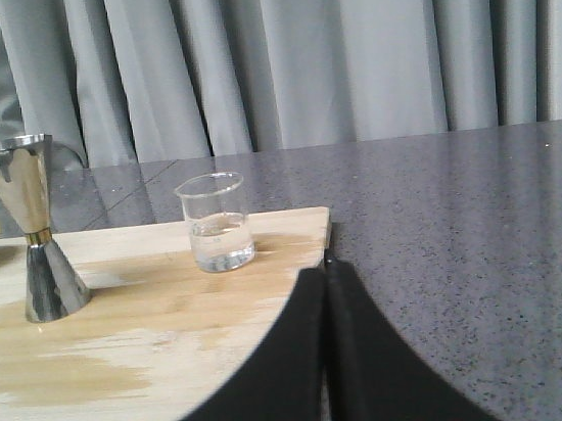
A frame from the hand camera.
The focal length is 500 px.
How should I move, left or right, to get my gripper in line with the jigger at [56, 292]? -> Hmm, left.
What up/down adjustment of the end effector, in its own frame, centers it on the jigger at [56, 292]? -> It's 4.7 in down in the gripper's frame.
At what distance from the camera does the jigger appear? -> I'd say 12.8 in.
